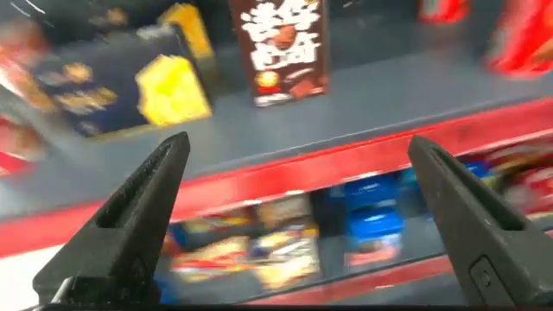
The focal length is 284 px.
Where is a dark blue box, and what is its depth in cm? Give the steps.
Pixel: (121, 91)
Opposite edges: (47, 96), (196, 69)
Size in pixels = sqrt((196 - 47)**2 + (96 - 69)**2) = 151 px
Physical size ~ 16.0 cm
Depth = focal length * physical size / size in pixels = 284 * 16.0 / 151 = 30.1 cm
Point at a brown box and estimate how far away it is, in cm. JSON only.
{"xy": [281, 47], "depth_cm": 29.2}
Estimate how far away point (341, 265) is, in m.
0.604
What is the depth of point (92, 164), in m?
0.315
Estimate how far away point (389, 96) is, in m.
0.318
